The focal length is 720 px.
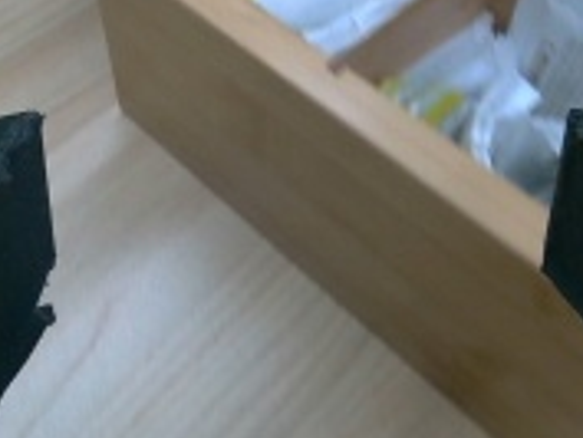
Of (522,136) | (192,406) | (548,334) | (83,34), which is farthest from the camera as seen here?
(83,34)

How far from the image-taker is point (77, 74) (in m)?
0.250

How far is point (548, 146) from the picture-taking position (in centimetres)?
16.6

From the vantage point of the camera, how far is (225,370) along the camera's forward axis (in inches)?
7.77

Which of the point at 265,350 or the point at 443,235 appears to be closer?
the point at 443,235

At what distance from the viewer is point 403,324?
0.619ft

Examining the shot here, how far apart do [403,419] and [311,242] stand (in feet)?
0.173

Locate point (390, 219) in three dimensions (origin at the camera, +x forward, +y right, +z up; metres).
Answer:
(0.161, 0.022, 0.000)

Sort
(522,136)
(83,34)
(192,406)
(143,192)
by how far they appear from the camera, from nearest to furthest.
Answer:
1. (522,136)
2. (192,406)
3. (143,192)
4. (83,34)

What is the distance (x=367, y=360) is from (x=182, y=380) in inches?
2.00

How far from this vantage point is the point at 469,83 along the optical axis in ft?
0.610

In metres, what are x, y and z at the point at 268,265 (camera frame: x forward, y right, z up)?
(0.215, -0.007, -0.013)

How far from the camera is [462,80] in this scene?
186 mm

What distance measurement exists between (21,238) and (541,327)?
10.5 centimetres

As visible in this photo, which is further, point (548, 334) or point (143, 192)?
point (143, 192)

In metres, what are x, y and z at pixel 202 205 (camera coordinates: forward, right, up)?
(0.224, -0.028, 0.004)

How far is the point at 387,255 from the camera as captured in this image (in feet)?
0.564

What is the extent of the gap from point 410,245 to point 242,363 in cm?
6.4

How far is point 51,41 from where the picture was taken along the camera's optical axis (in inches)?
10.15

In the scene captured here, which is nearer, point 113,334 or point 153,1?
point 153,1

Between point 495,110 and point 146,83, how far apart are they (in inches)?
4.07

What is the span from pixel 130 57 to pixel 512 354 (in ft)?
0.438

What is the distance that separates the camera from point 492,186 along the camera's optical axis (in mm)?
143
